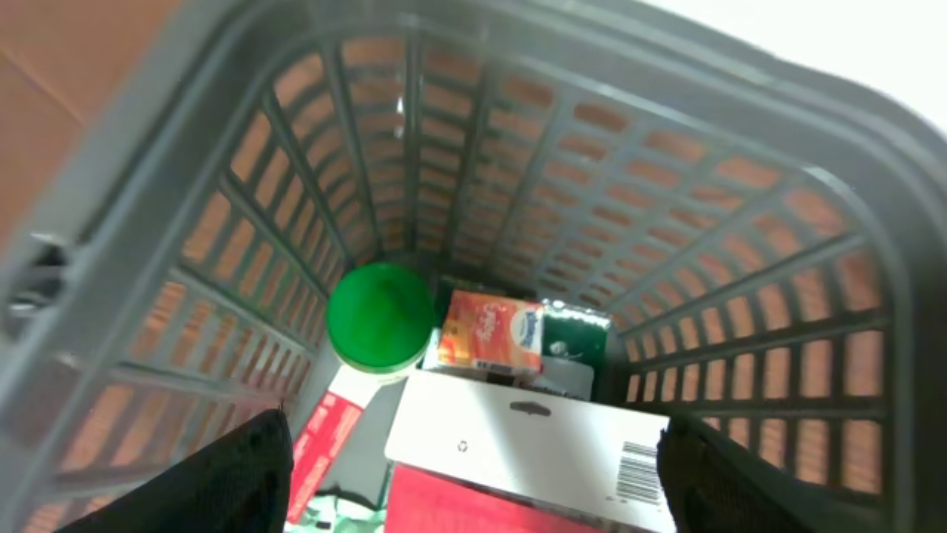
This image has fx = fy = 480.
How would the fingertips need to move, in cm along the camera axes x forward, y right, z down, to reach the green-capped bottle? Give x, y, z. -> (19.1, -5.6, -0.3)
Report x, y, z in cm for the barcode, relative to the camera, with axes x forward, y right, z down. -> (27.5, 9.3, 12.1)
